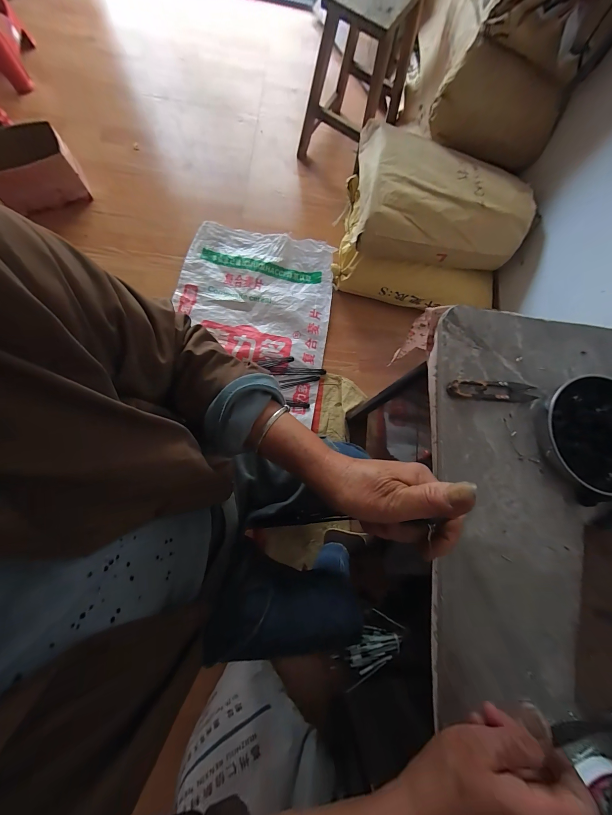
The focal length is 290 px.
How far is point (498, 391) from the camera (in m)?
0.35
